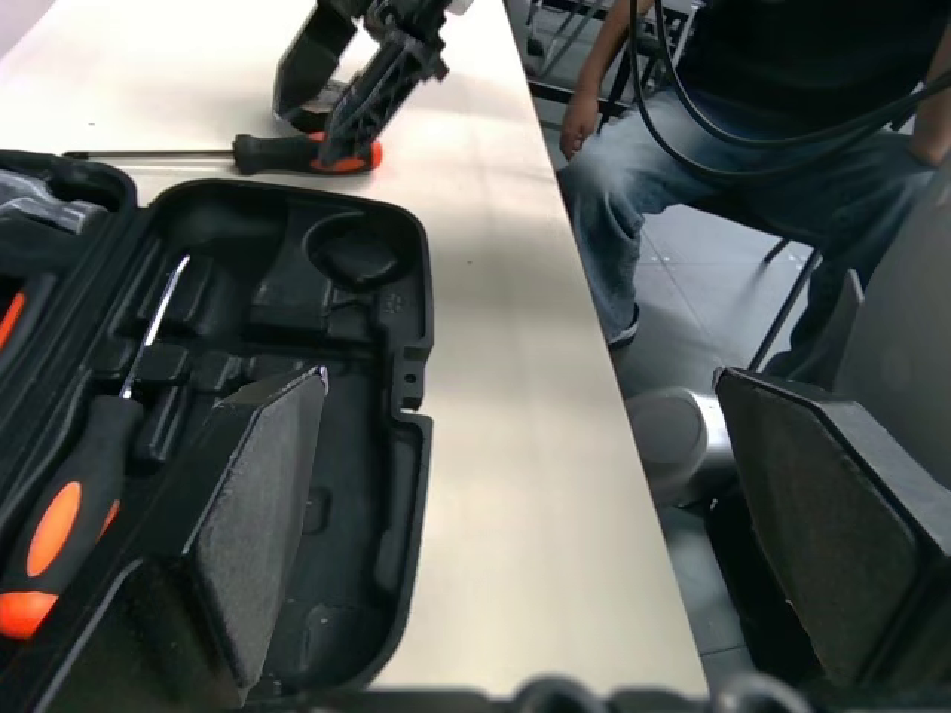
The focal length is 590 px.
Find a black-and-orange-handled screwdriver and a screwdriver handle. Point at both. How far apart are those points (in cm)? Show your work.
Black-and-orange-handled screwdriver: pixel (294, 155), depth ~ 35.9 cm
Screwdriver handle: pixel (78, 505), depth ~ 19.0 cm
Offset across the image ~ 17.4 cm
Depth offset = 35.9 - 19.0 = 16.9 cm
Total distance = sqrt(offset across the image**2 + depth offset**2) = sqrt(17.4**2 + 16.9**2) = 24.3 cm
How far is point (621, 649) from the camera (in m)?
0.213
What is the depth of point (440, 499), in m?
0.237
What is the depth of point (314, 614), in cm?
19.0
